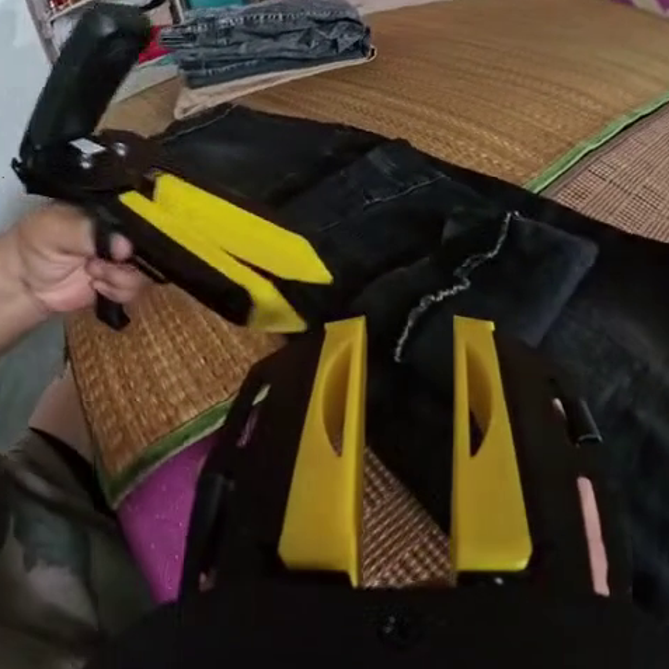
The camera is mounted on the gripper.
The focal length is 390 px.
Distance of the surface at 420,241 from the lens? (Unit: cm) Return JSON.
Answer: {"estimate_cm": 34.8}
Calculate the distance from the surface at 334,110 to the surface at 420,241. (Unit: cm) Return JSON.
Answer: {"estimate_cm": 36.2}
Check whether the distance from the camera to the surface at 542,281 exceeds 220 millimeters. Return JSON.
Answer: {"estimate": true}
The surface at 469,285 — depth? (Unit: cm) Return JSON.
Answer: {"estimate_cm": 30.0}
